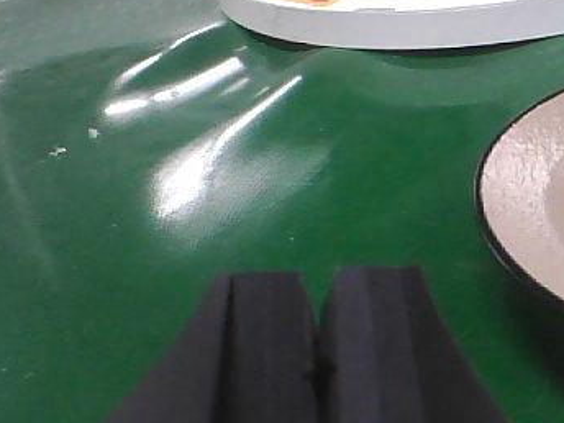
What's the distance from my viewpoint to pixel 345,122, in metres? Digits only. 0.515
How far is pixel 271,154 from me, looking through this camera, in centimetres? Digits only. 50.1
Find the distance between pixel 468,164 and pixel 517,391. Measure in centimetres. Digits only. 16.5
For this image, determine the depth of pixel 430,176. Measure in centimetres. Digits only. 43.7
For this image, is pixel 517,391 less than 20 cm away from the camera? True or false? false
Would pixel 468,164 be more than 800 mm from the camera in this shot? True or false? false
